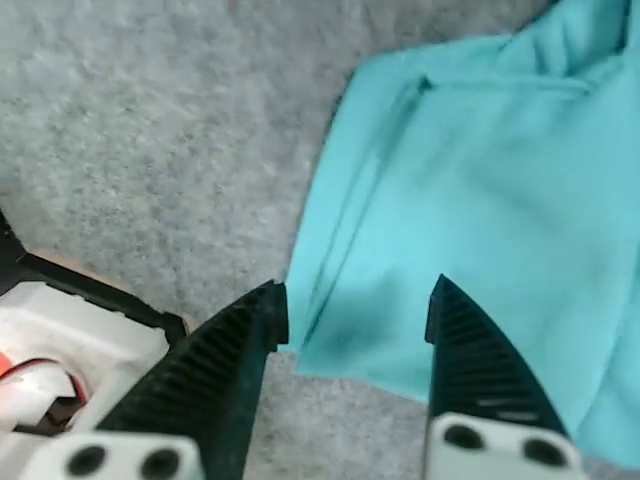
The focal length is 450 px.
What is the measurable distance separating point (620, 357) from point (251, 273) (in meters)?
0.12

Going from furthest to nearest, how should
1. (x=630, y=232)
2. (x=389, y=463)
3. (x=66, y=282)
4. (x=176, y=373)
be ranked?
1. (x=389, y=463)
2. (x=66, y=282)
3. (x=630, y=232)
4. (x=176, y=373)

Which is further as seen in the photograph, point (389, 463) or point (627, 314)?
point (389, 463)

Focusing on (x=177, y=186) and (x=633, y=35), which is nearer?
(x=633, y=35)

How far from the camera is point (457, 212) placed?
0.432ft

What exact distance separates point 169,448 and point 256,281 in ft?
0.27

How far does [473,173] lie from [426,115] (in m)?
0.02

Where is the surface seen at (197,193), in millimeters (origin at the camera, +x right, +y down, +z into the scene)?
(-36, -12, 139)

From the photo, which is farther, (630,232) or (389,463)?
(389,463)

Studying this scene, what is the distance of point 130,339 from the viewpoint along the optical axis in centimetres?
16.1

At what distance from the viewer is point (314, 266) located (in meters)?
0.15

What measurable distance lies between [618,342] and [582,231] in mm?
40

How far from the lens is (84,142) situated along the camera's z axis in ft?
0.44

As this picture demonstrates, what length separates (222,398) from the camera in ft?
0.29

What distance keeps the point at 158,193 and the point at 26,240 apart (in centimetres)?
5.5

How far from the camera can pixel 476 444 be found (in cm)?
7.2

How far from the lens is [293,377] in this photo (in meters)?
0.18

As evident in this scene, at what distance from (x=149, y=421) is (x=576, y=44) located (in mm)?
122

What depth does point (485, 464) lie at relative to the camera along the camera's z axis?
0.224 feet

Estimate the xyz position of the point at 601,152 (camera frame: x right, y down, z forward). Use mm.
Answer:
(74, -21, 118)

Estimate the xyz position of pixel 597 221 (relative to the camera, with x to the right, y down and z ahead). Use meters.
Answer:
(0.079, -0.004, 0.127)

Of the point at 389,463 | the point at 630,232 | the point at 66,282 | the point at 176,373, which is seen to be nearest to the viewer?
the point at 176,373

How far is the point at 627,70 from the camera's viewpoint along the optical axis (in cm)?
10.8
